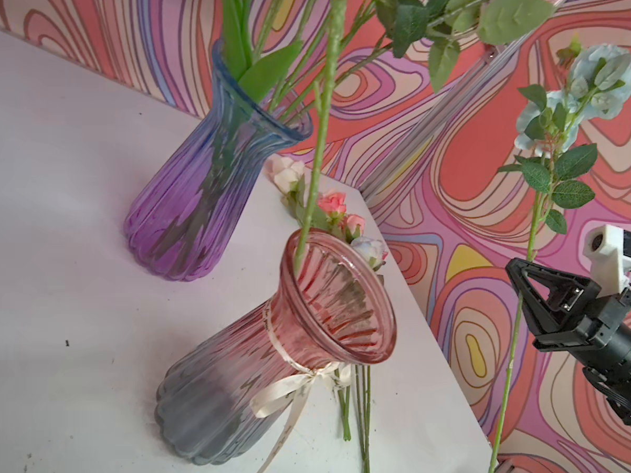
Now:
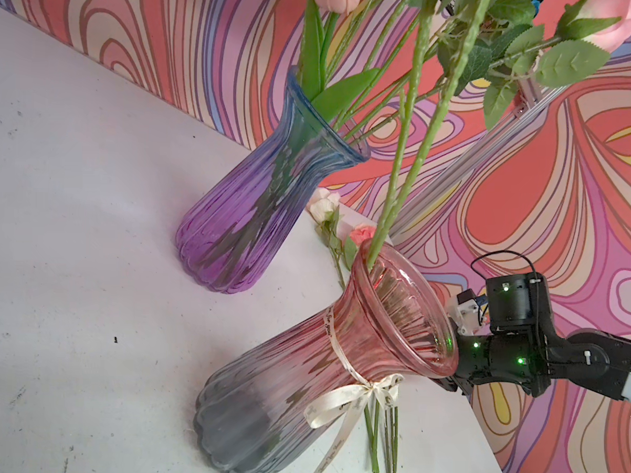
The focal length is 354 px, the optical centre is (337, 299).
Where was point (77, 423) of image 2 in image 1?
[33, 430]
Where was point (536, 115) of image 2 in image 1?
[507, 59]
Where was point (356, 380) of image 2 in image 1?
[298, 370]
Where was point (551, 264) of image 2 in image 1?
[523, 218]
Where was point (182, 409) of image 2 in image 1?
[142, 403]
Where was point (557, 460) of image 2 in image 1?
[529, 408]
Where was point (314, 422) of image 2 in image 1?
[260, 412]
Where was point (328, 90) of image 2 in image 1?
[255, 66]
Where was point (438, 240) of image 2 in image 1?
[413, 200]
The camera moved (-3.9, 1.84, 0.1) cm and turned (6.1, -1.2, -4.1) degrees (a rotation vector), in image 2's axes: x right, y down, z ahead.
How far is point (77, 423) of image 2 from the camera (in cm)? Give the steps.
In image 1: (33, 430)
Lens distortion: small, but non-square pixels can throw off triangulation
Depth ≈ 25.2 cm
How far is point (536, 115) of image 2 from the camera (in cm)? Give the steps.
In image 1: (507, 59)
Lens distortion: small, but non-square pixels can throw off triangulation
Depth ≈ 83.3 cm
